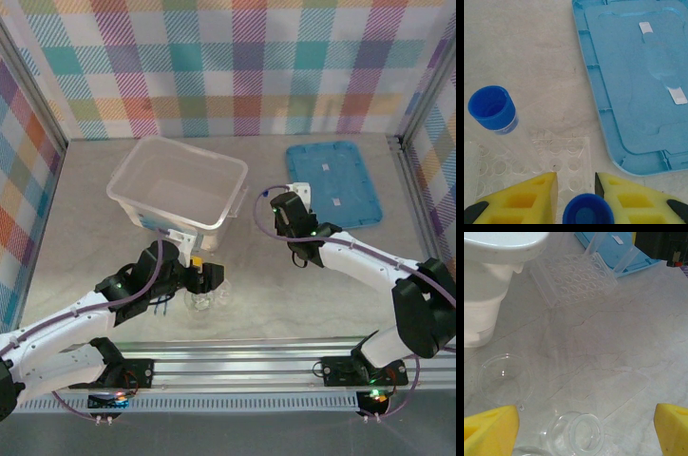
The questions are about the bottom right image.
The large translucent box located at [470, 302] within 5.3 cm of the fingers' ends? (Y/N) N
